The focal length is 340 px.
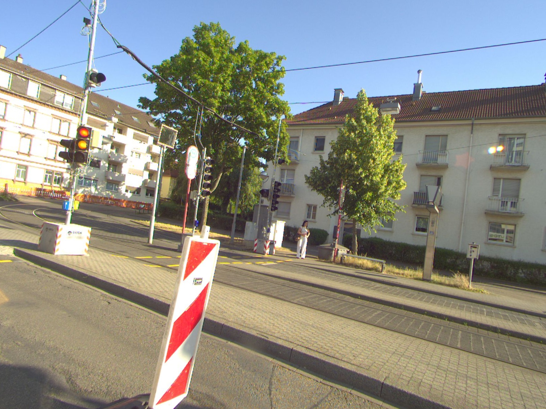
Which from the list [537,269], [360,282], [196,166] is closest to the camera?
[360,282]

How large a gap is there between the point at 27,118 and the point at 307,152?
1415 inches

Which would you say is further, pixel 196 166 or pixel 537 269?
pixel 537 269

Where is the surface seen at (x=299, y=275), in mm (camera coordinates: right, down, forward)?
(765, 2011, 9749)

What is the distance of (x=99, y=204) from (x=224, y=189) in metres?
16.8

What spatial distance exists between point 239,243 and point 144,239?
183 inches

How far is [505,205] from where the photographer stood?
22.3m

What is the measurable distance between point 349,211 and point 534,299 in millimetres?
7812

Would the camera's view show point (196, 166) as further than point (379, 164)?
No

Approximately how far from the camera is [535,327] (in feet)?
25.9

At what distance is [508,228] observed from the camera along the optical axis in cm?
2214

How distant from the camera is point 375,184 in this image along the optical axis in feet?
47.2

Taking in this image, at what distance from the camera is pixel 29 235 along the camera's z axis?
9.73m

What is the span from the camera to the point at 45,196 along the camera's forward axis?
38688 mm

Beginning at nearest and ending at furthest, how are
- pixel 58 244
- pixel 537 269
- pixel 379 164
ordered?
1. pixel 58 244
2. pixel 379 164
3. pixel 537 269

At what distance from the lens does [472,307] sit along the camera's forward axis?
924cm

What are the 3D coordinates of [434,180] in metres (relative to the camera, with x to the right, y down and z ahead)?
(11.79, -1.72, 24.48)

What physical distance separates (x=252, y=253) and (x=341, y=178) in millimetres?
5180

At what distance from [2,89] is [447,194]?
47761 mm

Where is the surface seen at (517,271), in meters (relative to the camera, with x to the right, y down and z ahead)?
(13.26, 3.53, 17.95)

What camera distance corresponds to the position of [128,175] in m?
53.5

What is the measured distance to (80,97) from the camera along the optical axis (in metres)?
7.72

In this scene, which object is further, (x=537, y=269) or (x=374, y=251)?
(x=374, y=251)
